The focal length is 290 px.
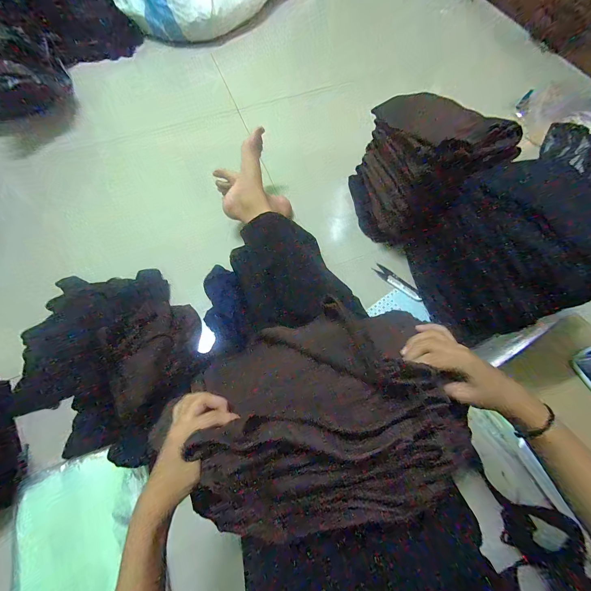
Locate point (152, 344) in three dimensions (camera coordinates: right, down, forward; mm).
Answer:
(-269, 92, 539)

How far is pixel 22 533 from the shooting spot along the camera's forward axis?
0.428 metres

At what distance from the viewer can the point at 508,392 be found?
285 millimetres

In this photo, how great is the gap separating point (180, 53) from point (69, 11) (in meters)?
0.414

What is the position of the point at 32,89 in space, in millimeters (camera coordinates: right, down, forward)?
(-742, -582, 809)

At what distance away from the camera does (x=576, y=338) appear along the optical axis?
60.1 cm

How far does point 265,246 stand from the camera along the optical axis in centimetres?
59.0

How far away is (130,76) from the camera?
969mm

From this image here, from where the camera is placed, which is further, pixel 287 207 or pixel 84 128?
pixel 84 128

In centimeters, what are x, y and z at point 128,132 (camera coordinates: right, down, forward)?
(-54.7, -53.4, 94.1)

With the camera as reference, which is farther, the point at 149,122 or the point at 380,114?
the point at 149,122

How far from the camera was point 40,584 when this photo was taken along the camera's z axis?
16.27 inches

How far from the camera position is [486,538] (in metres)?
0.450

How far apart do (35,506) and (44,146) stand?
3.110 feet

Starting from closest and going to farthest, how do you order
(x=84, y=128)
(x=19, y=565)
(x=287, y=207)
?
1. (x=19, y=565)
2. (x=287, y=207)
3. (x=84, y=128)

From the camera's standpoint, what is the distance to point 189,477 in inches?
10.72

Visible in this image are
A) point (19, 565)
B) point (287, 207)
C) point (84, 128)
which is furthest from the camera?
point (84, 128)

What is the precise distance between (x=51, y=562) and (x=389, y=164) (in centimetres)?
87.7

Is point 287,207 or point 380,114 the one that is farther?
point 287,207

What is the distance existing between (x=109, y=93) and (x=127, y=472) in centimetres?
111.1

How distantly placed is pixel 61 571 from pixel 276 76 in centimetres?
148.9

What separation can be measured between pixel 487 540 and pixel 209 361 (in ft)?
1.763

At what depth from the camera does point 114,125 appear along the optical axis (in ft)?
3.055
